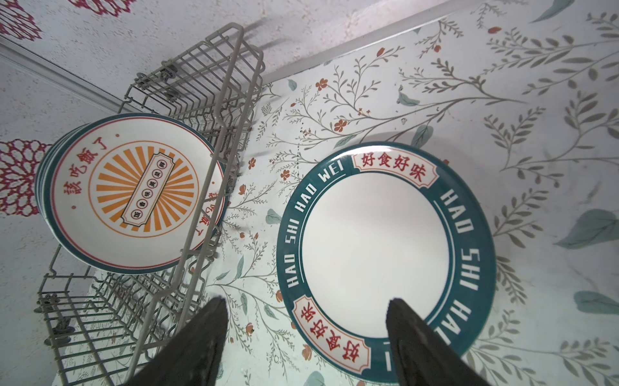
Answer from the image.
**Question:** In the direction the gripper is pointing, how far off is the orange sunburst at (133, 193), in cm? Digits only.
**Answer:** 16.9

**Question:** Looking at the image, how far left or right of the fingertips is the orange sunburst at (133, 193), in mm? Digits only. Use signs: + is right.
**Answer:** -206

